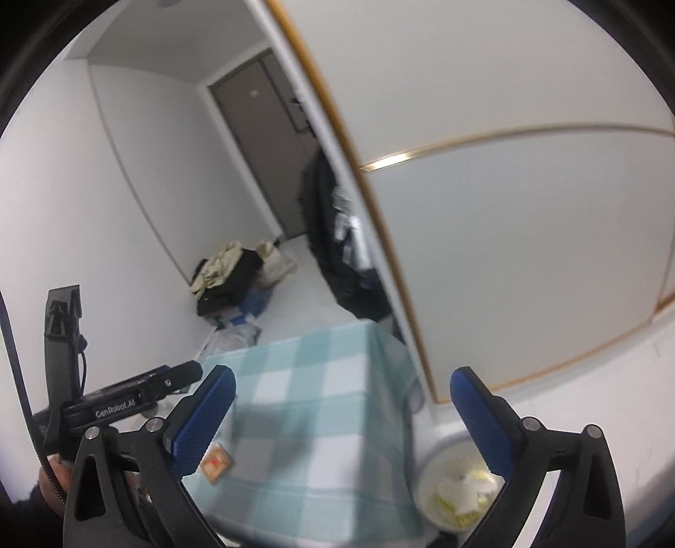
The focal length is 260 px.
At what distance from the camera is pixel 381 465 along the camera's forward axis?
323mm

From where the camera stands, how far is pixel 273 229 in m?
2.67

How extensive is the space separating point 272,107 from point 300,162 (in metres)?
0.65

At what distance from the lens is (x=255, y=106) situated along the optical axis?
1957mm

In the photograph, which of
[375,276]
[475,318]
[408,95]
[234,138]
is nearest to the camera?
[408,95]

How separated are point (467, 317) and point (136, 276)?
148.4 cm

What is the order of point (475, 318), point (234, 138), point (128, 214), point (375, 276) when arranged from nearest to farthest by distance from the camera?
point (475, 318), point (375, 276), point (128, 214), point (234, 138)

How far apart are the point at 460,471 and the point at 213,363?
26.26 inches

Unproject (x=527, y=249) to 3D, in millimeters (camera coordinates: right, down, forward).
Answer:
(287, -67, 328)

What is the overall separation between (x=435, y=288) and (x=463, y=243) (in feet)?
0.28

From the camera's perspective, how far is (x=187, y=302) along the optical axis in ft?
4.54

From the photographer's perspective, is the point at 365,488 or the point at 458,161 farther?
the point at 458,161

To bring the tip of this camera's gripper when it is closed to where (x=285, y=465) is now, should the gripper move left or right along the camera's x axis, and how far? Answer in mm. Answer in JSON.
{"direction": "left", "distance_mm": 81}

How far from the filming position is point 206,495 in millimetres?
277

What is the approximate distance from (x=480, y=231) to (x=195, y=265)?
5.562 feet

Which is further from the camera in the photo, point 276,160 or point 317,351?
point 276,160

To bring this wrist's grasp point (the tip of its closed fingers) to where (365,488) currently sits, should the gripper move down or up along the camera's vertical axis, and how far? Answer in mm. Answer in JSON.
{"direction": "down", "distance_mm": 203}

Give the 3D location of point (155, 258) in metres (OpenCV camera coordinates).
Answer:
(-1.098, -0.202, 1.217)

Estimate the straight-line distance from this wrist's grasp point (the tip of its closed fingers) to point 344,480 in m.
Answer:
0.22

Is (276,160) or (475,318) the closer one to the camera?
(475,318)

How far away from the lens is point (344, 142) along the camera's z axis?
0.917 feet

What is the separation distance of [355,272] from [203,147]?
2179mm

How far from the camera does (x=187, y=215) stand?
5.045 ft

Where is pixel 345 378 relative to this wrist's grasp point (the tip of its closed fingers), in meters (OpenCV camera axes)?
(0.002, 0.095, 0.257)

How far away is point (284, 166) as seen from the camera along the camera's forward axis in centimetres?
231.3

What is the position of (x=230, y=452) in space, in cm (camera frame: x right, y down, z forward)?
(-18.8, 26.5, 34.4)

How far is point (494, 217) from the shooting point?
0.31 metres
